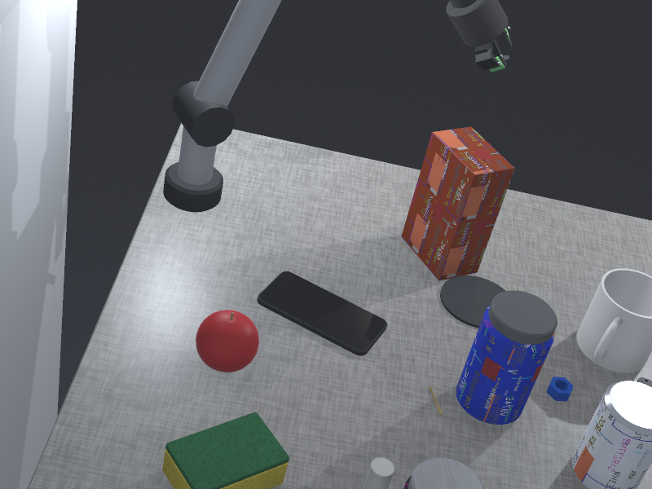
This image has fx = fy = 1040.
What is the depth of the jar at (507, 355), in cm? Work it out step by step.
Actual size ≈ 15.0 cm
Endpoints: (483, 420), (531, 294)
Apparent size = √((531 − 483)² + (420 − 294)²) = 135 px
Depth = focal length × actual size / apparent size = 1040 × 15.0 / 135 = 115.6 cm
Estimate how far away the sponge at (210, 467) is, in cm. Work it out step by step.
Actual size ≈ 11.1 cm
Endpoints: (170, 482), (279, 444)
Apparent size = √((279 − 170)² + (482 − 444)²) = 115 px
Depth = focal length × actual size / apparent size = 1040 × 11.1 / 115 = 100.4 cm
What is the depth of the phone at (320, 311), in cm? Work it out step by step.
Actual size ≈ 14.8 cm
Endpoints: (268, 285), (377, 340)
Apparent size = √((377 − 268)² + (340 − 285)²) = 122 px
Depth = focal length × actual size / apparent size = 1040 × 14.8 / 122 = 126.2 cm
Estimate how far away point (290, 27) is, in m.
3.770
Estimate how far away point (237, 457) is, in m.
1.006
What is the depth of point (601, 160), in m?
3.438
